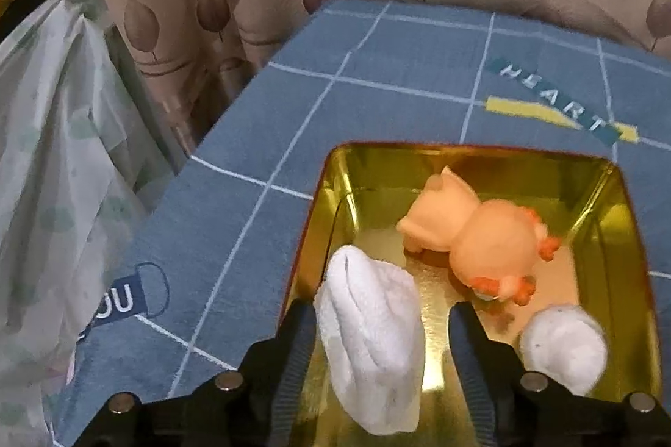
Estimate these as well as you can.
Query: If the orange soft toy near (x=479, y=243) and the white folded sock near (x=373, y=337) were lined up directly in front of the lens without changing how far each is from it, which would be at least partly hidden, the white folded sock near (x=373, y=337) or the orange soft toy near (x=479, y=243)?
Result: The orange soft toy
Query: If a background remover erased everything farther away than the nearer of the white folded sock near (x=373, y=337) and the orange soft toy near (x=479, y=243), would the white folded sock near (x=373, y=337) survive?
Result: Yes
Query: Which direction, left or right in the image, do you nudge the white folded sock near (x=373, y=337) to move it farther from the orange soft toy near (x=479, y=243)?
Result: Left
Query: Suppose the orange soft toy near (x=479, y=243) gets towed away from the white folded sock near (x=373, y=337). Which side of the orange soft toy near (x=479, y=243) is at the back, left or right?
Result: Left
Query: If I push the gold metal tray near (x=641, y=276) from its right side, will it move toward the centre or away from the centre of the photo?
Result: Toward the centre
Query: Between the white fluffy ball near (x=565, y=349) and the image centre, which has the larger pixel x-coordinate, the object or the centre?
Result: The object
